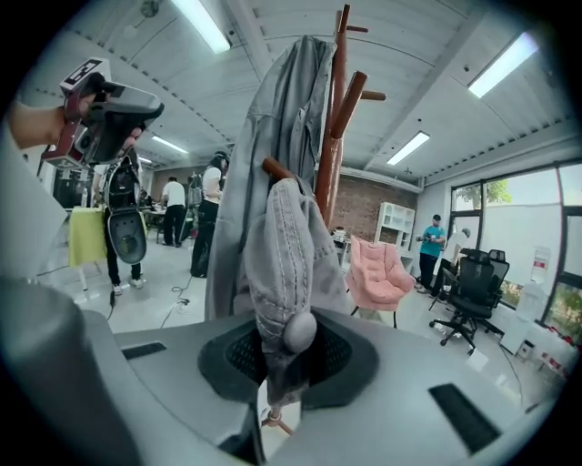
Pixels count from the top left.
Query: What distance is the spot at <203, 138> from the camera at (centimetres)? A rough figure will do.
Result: That's 305 centimetres.
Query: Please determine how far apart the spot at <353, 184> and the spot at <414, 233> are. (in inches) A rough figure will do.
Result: Roughly 95 inches.
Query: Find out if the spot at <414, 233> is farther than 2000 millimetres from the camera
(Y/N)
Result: Y
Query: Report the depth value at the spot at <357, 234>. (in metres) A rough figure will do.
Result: Close to 3.86 metres.
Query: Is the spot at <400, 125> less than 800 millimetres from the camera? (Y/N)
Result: N
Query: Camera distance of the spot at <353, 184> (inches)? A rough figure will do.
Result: The depth is 147 inches.
